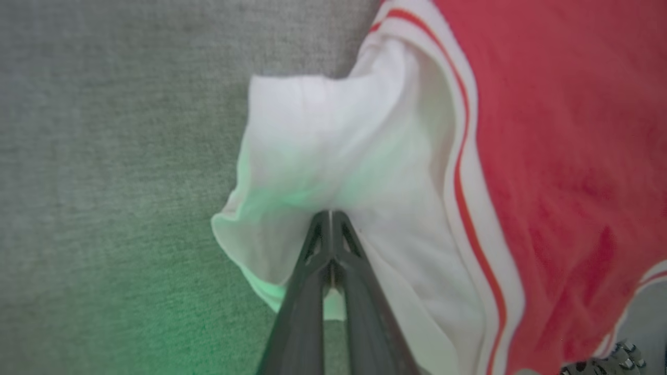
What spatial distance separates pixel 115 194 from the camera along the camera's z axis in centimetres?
7.2

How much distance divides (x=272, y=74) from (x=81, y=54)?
0.177ft

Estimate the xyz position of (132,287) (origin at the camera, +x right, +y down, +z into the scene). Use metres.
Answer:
(-0.062, 0.034, 0.076)

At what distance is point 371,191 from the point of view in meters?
0.102

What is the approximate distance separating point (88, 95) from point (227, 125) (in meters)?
0.039

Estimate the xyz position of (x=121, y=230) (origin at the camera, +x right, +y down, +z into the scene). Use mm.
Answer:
(-62, 15, 73)

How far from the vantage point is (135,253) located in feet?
0.245

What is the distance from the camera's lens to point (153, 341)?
80 mm

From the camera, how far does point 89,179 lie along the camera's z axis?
7.0cm

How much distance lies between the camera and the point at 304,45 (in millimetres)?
81

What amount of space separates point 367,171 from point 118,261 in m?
0.087

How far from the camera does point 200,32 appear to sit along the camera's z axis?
7.2cm

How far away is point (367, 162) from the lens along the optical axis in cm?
9.7

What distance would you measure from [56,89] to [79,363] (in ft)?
0.283

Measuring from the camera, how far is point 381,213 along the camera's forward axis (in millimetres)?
103

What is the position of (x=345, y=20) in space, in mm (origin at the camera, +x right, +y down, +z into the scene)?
(5, -53, 84)

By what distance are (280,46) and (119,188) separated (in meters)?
0.064

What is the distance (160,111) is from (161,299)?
0.192 feet
